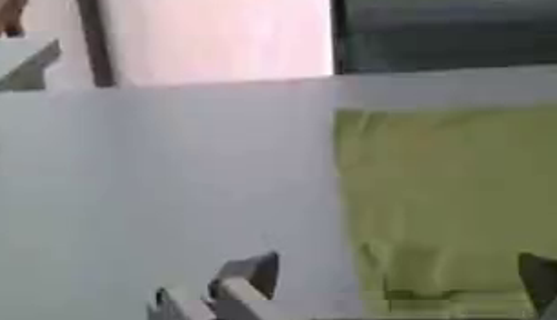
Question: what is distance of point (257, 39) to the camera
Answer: 67.7 in or so.

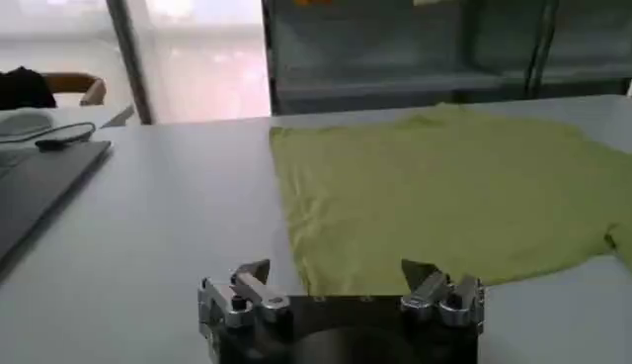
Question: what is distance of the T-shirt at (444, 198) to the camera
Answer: 15.0 in or so.

